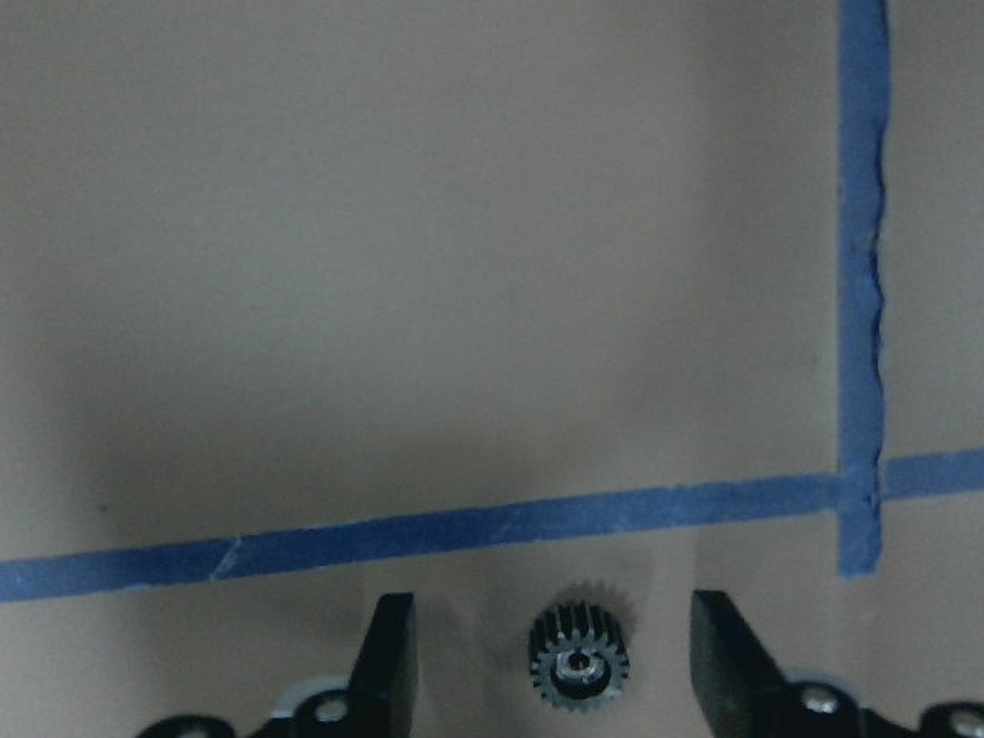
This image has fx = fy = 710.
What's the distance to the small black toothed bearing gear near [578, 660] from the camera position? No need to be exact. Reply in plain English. The photo places the small black toothed bearing gear near [578, 660] at a depth of 6 in.
